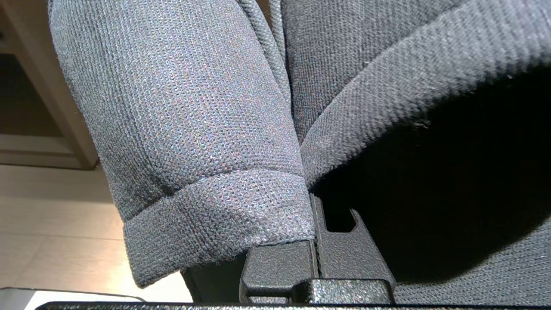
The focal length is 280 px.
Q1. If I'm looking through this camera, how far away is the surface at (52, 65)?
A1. 74.3 centimeters

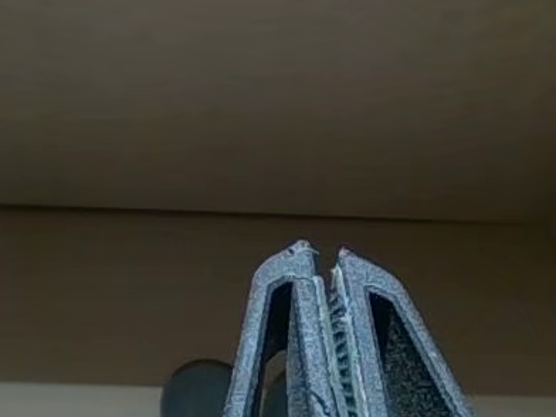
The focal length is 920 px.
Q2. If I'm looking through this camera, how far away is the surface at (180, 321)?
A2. 116.8 centimeters

